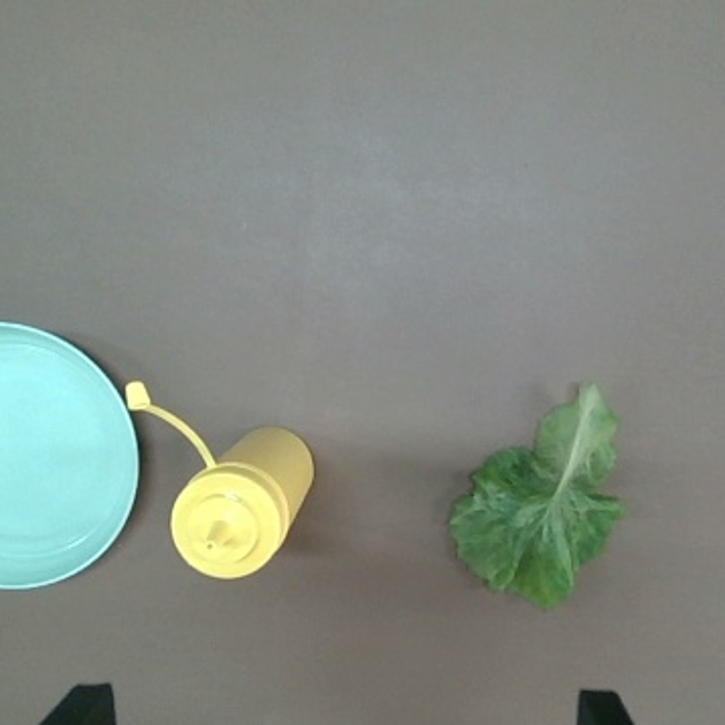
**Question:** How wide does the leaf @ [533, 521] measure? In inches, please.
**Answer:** 5.6 inches

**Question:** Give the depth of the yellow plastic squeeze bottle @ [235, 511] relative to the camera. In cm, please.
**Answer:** 42.7 centimeters

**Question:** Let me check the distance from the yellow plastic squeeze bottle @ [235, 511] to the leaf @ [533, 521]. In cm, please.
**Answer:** 24.7 centimeters

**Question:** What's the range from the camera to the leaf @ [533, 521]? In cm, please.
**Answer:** 58.5 centimeters

